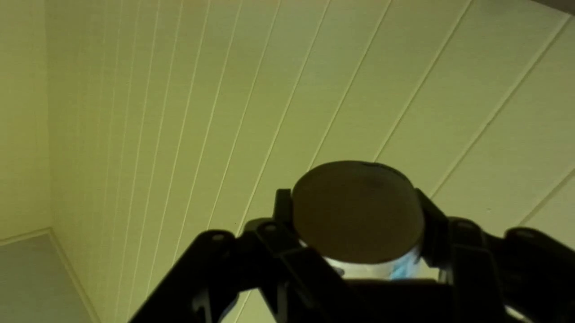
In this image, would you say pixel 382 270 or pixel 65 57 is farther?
pixel 65 57

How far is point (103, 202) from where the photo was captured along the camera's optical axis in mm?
1112

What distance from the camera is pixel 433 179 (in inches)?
15.43

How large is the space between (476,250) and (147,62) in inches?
32.19

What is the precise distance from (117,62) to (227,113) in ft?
1.447

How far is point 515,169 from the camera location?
0.331m

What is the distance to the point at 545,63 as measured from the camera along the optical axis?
0.299 m

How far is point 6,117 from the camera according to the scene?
123.2 centimetres

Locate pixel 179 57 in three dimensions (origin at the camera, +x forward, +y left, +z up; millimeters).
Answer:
(686, 230, 222)

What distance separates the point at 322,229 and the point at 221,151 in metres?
0.539

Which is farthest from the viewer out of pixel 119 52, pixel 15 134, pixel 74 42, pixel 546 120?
pixel 15 134

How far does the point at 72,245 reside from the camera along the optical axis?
4.715 feet

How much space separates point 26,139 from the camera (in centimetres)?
132.2

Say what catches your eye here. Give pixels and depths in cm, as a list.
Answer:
- cup (357, 215): 14.2 cm

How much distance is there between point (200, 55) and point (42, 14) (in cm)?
86.6

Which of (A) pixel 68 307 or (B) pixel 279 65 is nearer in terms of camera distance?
(B) pixel 279 65

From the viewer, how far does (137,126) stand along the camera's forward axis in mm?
859

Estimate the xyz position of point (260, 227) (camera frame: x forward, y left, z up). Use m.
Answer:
(0.124, 0.011, -0.024)
